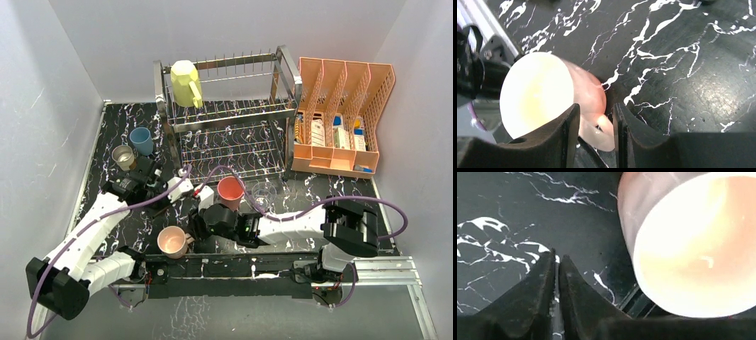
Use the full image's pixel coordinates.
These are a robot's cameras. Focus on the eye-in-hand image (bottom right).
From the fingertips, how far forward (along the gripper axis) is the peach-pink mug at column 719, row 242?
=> about 5.0 centimetres
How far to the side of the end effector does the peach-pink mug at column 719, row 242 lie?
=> right 10.8 centimetres
